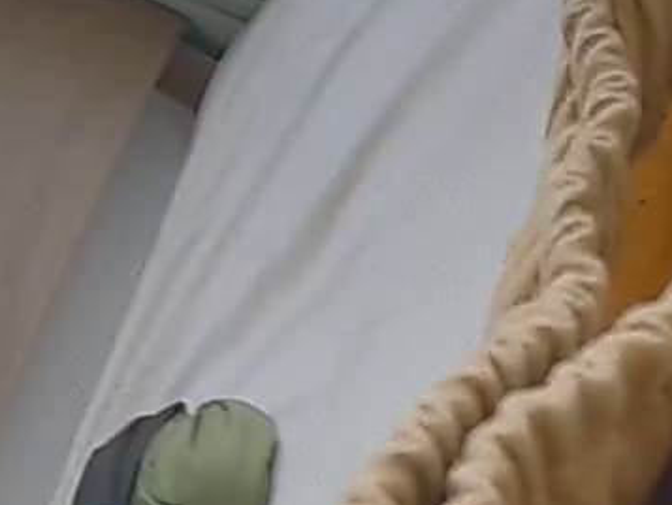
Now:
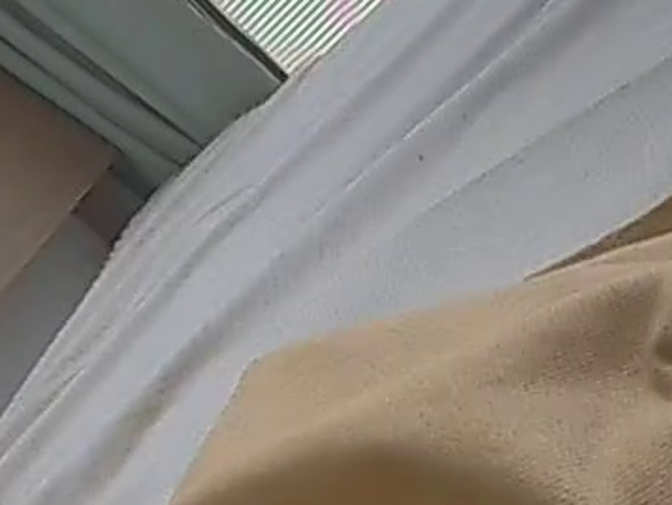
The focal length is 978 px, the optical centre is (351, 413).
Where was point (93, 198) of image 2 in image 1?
[171, 68]
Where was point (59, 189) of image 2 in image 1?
[139, 63]
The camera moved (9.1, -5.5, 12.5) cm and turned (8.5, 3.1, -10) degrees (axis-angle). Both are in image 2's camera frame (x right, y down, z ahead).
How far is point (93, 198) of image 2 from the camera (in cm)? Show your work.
Match in image 1: (171, 68)
Lens distortion: too large to triangulate
Estimated depth ≈ 133.5 cm
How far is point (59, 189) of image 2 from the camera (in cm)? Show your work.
Match in image 1: (139, 63)
Lens distortion: too large to triangulate
Estimated depth ≈ 126.3 cm
